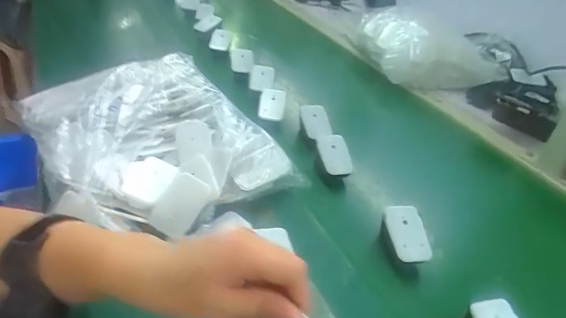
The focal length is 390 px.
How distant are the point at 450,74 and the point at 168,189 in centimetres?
57.3

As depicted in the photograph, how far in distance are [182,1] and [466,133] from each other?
0.67m

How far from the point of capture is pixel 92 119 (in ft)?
1.52

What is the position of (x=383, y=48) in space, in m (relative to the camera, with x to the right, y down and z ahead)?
(0.187, -0.205, 0.719)

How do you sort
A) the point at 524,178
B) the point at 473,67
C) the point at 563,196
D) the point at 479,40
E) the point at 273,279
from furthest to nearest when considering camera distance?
the point at 479,40 → the point at 473,67 → the point at 524,178 → the point at 563,196 → the point at 273,279

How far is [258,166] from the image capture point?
46.9 centimetres

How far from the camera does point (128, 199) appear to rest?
1.341ft

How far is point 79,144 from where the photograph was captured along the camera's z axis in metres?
0.44

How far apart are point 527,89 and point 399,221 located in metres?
0.49

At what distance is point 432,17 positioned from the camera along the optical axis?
67.6 centimetres

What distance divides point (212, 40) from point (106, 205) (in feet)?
1.59

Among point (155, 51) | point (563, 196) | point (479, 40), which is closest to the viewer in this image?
point (563, 196)

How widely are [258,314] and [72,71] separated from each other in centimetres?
90.5

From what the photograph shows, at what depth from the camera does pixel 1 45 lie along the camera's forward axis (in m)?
1.21

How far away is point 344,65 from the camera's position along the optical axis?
29.12 inches

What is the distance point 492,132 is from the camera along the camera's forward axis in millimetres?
721

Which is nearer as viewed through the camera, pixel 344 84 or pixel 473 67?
pixel 473 67

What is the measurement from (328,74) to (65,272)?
653 millimetres

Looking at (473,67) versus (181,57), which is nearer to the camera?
(181,57)

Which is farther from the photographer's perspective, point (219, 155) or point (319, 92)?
point (319, 92)

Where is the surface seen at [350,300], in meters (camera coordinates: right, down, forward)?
(0.076, 0.160, 0.439)

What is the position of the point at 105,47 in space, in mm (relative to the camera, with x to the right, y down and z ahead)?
(-441, -277, 958)

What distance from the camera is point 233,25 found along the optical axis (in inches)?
34.40
